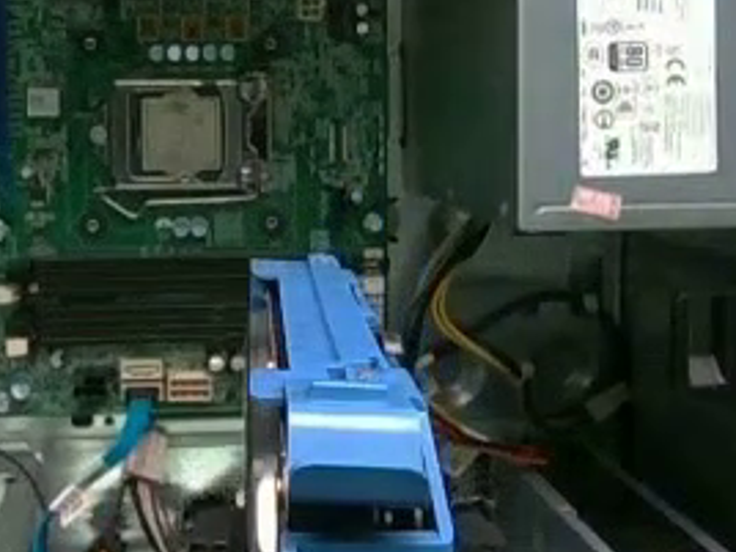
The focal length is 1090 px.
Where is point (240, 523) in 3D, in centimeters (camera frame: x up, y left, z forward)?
(-3.3, 1.7, 14.9)

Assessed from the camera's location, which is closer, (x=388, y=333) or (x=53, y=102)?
(x=53, y=102)

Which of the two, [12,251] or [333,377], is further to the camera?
[12,251]

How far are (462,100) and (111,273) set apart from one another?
163 mm

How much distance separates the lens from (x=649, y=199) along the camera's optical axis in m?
0.335

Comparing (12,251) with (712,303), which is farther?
(12,251)

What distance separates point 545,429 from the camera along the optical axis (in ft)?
1.609

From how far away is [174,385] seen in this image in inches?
17.72

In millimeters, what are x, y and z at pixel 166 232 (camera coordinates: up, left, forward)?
(18, 84, 449)

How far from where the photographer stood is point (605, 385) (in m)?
0.497

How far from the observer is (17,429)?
456mm

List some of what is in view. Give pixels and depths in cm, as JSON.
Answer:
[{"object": "disk", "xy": [344, 542], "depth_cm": 13.9}]

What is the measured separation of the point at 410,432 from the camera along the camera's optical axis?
14.6 cm

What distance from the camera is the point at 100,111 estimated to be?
43.5 centimetres

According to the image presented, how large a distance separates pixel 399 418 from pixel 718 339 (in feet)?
0.746

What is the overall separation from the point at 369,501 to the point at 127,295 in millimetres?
324

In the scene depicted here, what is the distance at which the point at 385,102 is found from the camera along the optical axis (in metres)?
0.460

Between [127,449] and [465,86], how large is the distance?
0.185 metres
